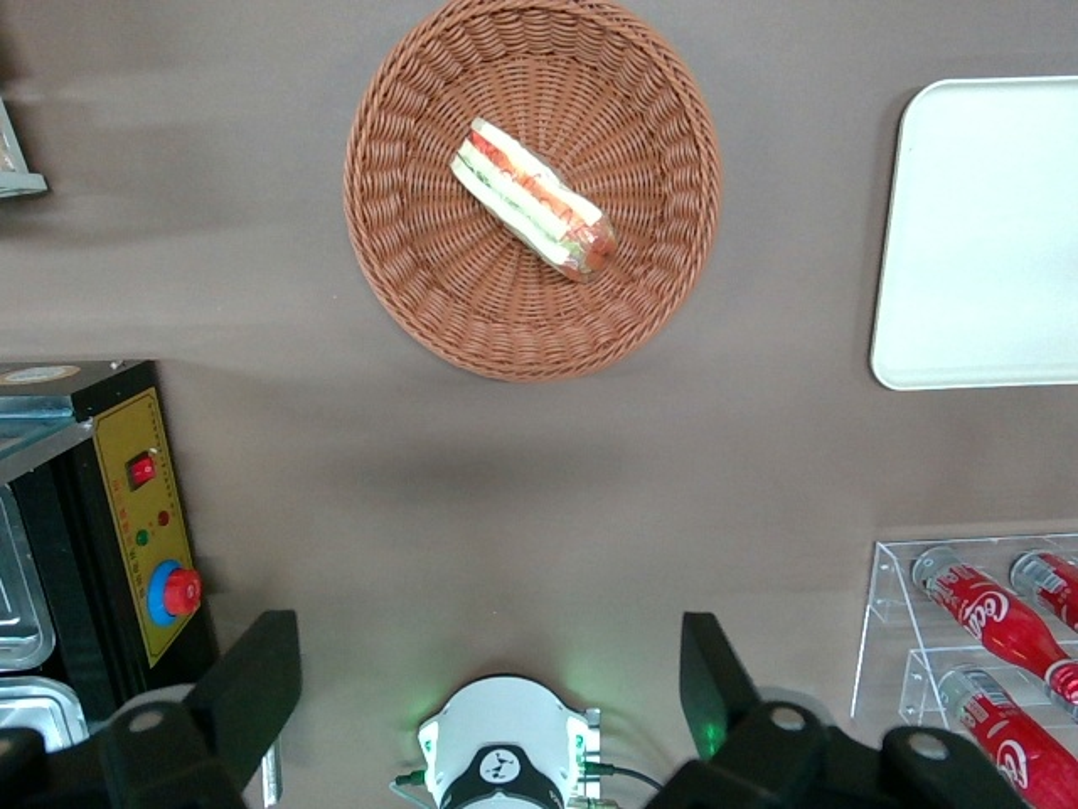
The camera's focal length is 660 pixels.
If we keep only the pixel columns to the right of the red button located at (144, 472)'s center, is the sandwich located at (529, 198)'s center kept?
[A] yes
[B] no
A
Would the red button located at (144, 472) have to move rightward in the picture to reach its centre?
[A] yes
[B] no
A
